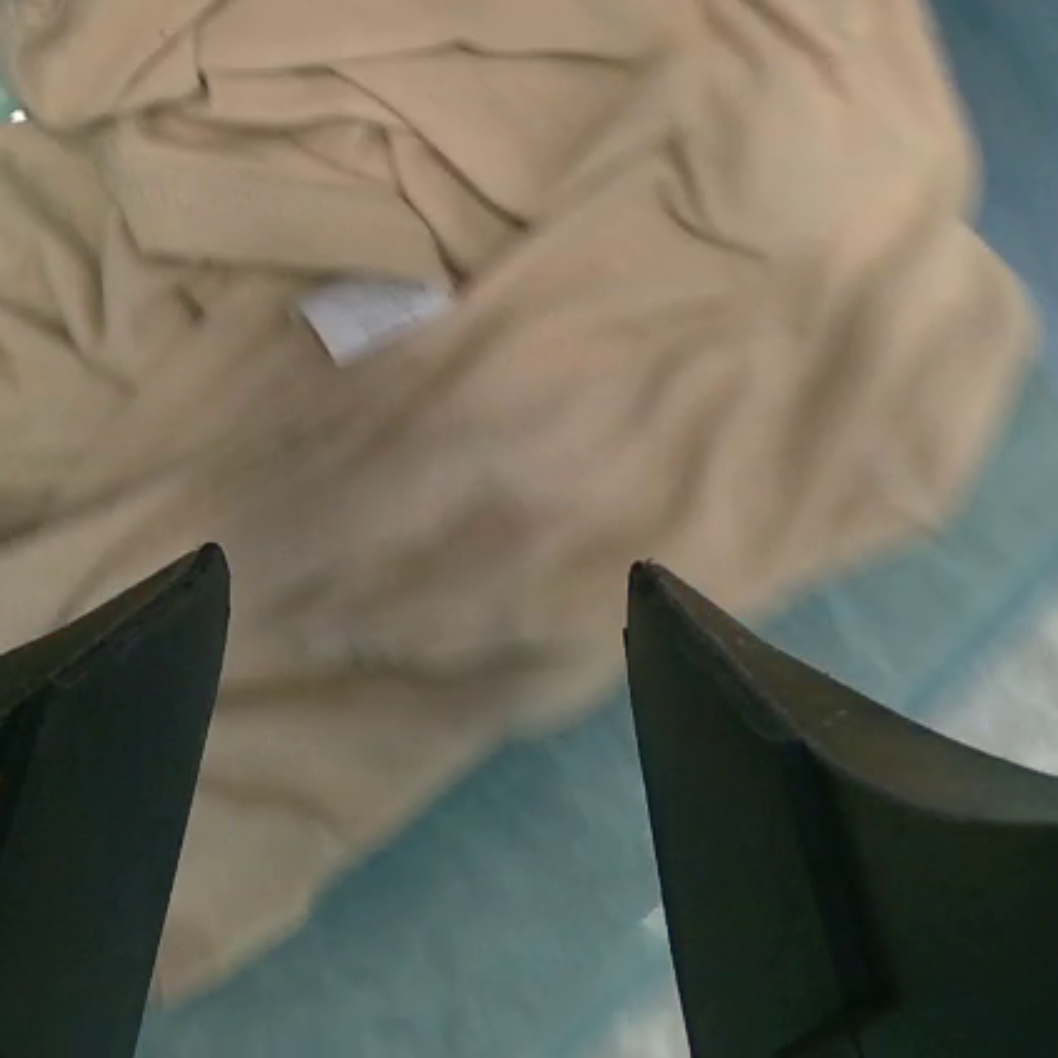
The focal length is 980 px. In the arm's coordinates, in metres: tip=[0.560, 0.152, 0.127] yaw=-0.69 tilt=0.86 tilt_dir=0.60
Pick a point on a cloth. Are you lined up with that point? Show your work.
Cloth: at (626, 106)
Spot straight below the gripper: (331, 517)
Offset right in the picture ≈ 0.062 m
Offset up in the picture ≈ 0.094 m
Picture right, in the arm's axes = (cos(yaw), sin(yaw)) = (cos(-0.69), sin(-0.69)) = (0.771, -0.637)
Picture up, in the arm's axes = (-sin(yaw), cos(yaw)) = (0.637, 0.771)
Move = offset right × picture right + offset up × picture up = 0.062 × (0.771, -0.637) + 0.094 × (0.637, 0.771) = (0.108, 0.033) m
New position = tip + move = (0.560, 0.152) + (0.108, 0.033) = (0.668, 0.185) m
Distance to move = √(0.108² + 0.033²) = 0.113 m
Lined up (within 0.02 m)? 0.113 ≥ 0.02, so no
